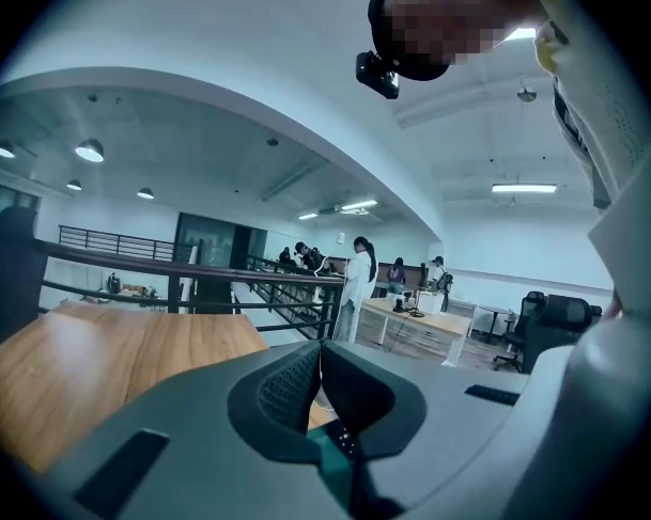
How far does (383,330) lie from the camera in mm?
2411

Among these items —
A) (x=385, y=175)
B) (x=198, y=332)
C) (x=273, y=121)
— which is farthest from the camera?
(x=385, y=175)

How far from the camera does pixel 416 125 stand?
6.593ft

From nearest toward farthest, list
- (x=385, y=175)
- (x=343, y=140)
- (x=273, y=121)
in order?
(x=273, y=121), (x=343, y=140), (x=385, y=175)

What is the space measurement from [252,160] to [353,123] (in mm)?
3199

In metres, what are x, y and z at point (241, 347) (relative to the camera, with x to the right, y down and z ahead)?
(-0.330, 0.345, 0.541)

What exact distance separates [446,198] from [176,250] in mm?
8893

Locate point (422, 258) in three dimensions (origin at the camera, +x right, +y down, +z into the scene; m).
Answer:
(2.678, -0.038, 4.095)

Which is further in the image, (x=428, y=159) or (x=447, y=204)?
(x=447, y=204)

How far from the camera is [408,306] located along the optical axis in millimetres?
1793

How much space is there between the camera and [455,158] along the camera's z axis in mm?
2386

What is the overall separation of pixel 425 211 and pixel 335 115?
2448mm

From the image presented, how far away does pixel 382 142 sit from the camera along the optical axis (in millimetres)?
1845

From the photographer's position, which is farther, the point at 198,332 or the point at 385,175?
the point at 385,175

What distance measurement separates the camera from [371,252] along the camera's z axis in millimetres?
1909

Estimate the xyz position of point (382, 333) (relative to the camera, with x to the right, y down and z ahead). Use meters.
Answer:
(0.925, 1.194, 2.414)

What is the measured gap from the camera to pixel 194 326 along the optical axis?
578 millimetres

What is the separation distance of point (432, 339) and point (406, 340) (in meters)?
0.614

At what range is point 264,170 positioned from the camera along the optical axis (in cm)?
403.9

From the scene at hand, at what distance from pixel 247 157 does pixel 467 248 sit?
5916 millimetres

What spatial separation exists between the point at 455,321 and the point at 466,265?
2.812m

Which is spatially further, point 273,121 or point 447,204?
point 447,204

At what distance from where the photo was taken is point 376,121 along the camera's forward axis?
1.767 m
